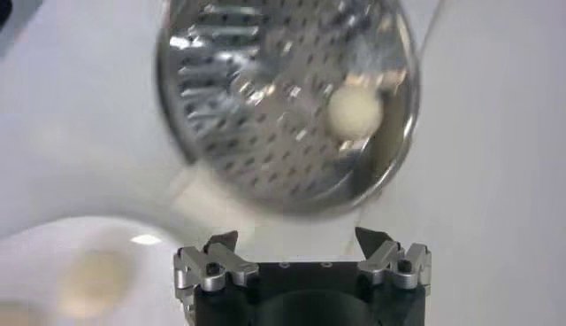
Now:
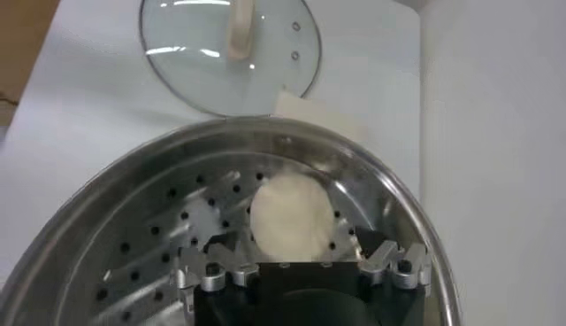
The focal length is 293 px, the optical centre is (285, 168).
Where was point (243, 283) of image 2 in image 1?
on the gripper
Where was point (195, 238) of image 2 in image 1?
[267, 16]
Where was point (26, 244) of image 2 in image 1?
[111, 0]
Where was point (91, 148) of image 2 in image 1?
out of view
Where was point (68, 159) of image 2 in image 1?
out of view
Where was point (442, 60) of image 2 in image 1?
[451, 15]
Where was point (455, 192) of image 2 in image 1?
[426, 108]
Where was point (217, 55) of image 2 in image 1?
out of view
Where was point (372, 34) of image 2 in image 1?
out of view
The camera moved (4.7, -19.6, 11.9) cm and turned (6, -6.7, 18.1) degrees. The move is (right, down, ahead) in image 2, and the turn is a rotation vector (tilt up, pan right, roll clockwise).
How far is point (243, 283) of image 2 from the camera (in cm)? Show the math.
Match in image 1: it moves with the camera, so can't triangulate
Estimated depth ≈ 14.5 cm
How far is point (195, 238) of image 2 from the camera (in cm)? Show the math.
Match in image 1: (267, 16)
Lens distortion: small
With the camera's turn undone = (267, 16) rotated by (-6, 6.7, -18.1) degrees = (262, 61)
Disparity in y = 61 - 238 = -177 px
Pixels from centre = 61 - 168 = -107 px
Depth = (focal length · move down - pixels from centre · move ahead) / disparity = (293 · (-19.6) - (-107) · 11.9) / (-177) = (-5742.8 - (-1273.3)) / (-177) = -4469.5 / (-177) = 25.3 cm
